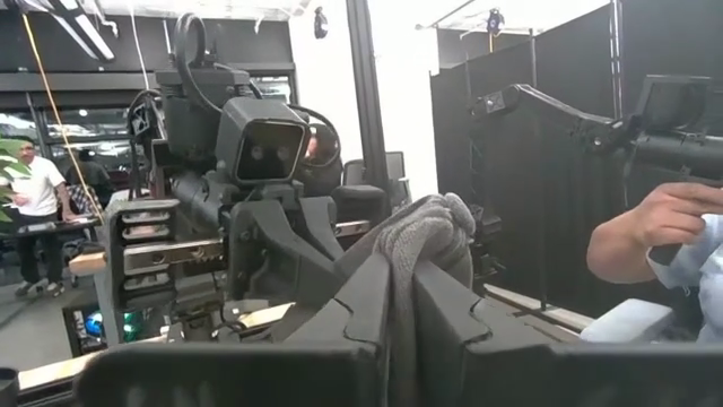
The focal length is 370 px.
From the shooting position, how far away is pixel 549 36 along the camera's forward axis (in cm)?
196.7

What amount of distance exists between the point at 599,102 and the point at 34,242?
5003 mm

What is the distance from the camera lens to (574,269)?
2163mm

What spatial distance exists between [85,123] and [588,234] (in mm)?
4437

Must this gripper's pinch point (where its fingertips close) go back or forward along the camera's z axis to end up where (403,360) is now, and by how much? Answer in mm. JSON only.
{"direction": "back", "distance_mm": 23}

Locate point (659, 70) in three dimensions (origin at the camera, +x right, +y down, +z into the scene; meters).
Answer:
(1.260, -0.582, 1.544)

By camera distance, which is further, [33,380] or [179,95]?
[33,380]

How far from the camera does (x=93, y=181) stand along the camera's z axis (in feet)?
11.882

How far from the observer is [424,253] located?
100 mm

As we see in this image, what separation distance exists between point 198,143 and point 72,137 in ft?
14.323

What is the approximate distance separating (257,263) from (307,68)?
185.32 inches

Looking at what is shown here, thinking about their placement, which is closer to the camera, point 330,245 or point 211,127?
point 330,245

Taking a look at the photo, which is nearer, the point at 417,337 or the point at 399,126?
the point at 417,337

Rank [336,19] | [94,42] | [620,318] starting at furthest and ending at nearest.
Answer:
1. [336,19]
2. [94,42]
3. [620,318]

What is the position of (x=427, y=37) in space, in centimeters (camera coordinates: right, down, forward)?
(62.7, -166.7, 359.3)

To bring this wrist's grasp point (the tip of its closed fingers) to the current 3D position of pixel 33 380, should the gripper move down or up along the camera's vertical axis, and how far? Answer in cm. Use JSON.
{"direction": "down", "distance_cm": 26.9}

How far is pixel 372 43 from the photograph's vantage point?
2.226 feet

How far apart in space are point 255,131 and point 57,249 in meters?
4.638

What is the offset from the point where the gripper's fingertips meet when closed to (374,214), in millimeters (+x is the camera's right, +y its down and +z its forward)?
(-2, -14, 157)

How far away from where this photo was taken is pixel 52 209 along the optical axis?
11.324 ft

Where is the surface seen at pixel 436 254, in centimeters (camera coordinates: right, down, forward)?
(2.1, 1.4, 10.4)

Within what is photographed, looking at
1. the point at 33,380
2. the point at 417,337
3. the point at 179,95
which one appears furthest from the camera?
the point at 33,380

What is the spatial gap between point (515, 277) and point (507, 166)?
2.705 feet

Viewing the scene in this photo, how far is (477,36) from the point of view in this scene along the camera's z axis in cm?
361.6

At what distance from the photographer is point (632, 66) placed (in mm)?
1632

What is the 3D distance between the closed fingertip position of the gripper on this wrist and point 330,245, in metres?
0.100

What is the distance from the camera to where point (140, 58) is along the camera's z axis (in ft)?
12.397
